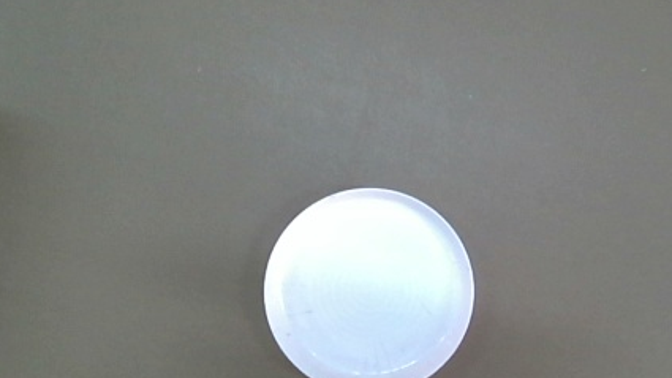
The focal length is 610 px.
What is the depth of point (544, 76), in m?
0.546
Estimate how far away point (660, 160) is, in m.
0.555
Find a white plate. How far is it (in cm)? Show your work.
Position in the image: (367, 282)
Endpoints: (264, 291), (473, 291)
Apparent size = 473 - 264 = 209 px
True size ≈ 18.6 cm
Distance = focal length × true size / apparent size = 610 × 18.6 / 209 = 54.3 cm
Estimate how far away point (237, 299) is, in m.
0.555
